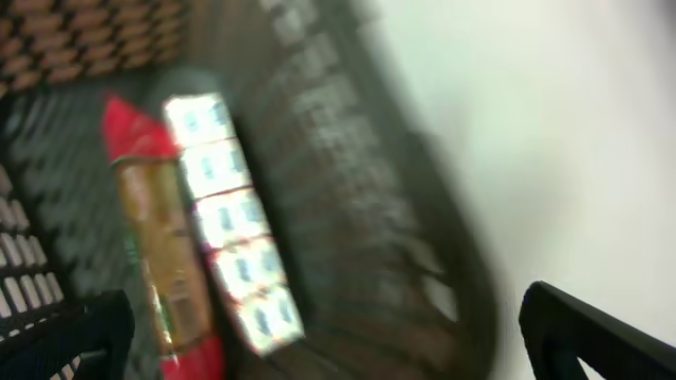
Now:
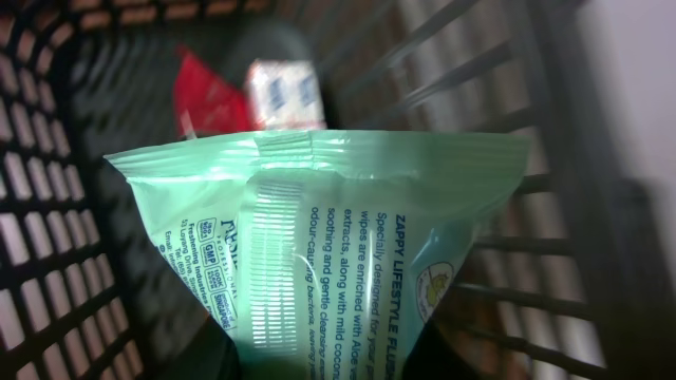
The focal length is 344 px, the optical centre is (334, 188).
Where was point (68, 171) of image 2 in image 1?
[13, 205]
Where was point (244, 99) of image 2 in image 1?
[164, 128]
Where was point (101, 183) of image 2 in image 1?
[44, 214]
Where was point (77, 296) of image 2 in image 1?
[32, 300]
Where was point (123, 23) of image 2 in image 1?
[50, 80]
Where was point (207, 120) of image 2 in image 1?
[133, 149]
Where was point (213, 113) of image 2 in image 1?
[138, 143]
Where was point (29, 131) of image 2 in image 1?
out of view
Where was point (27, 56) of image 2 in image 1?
out of view
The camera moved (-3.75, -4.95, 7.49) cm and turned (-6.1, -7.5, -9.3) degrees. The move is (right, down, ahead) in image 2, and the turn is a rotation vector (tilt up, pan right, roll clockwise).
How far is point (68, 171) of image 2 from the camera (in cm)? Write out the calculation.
Match in image 1: (13, 205)
Lens distortion: small
With the camera's turn undone = (13, 205) rotated by (6.1, 7.5, 9.3) degrees = (90, 125)
Shift in y = 125 - 171 = -46 px
Pixels from centre = 125 - 188 = -63 px
Depth = (focal length × move down - pixels from centre × move ahead) / shift = (344 × (-4.95) - (-63) × 7.49) / (-46) = (-1702.8 - (-471.87)) / (-46) = -1230.93 / (-46) = 26.8 cm
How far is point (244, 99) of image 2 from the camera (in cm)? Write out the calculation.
Match in image 1: (164, 128)
Lens distortion: small
With the camera's turn undone = (164, 128) rotated by (6.1, 7.5, 9.3) degrees = (227, 71)
Shift in y = 71 - 99 = -28 px
Pixels from centre = 71 - 188 = -117 px
Depth = (focal length × move down - pixels from centre × move ahead) / shift = (344 × (-4.95) - (-117) × 7.49) / (-28) = (-1702.8 - (-876.33)) / (-28) = -826.47 / (-28) = 29.5 cm
